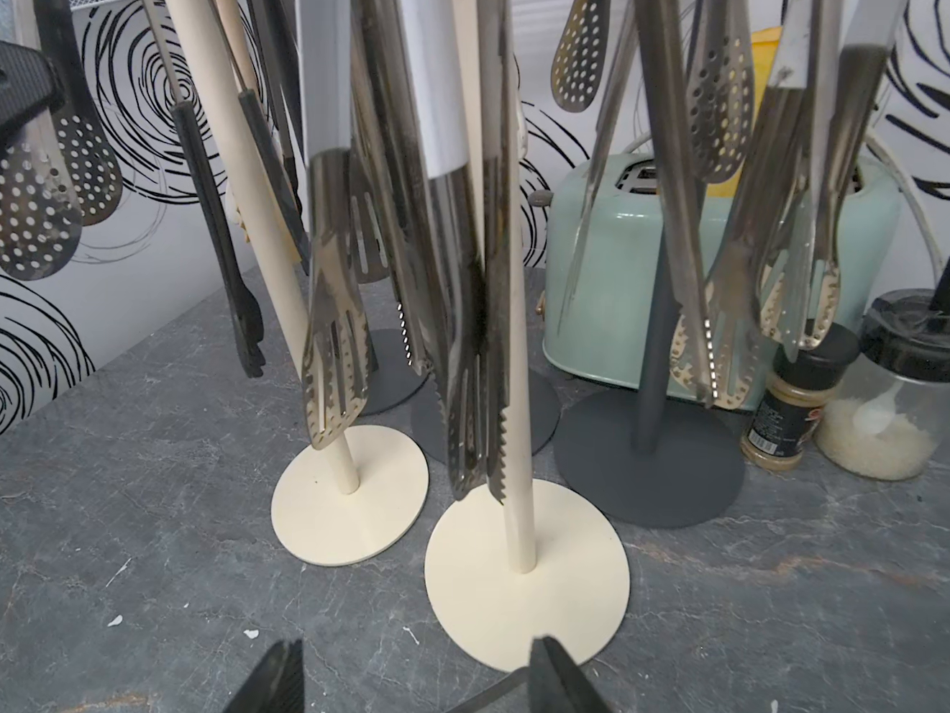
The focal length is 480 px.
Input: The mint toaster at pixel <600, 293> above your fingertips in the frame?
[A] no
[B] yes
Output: [B] yes
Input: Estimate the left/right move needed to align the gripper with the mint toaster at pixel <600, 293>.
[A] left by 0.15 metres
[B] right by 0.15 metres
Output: [B] right by 0.15 metres
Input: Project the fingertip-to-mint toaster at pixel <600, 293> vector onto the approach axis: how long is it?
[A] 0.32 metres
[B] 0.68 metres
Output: [A] 0.32 metres
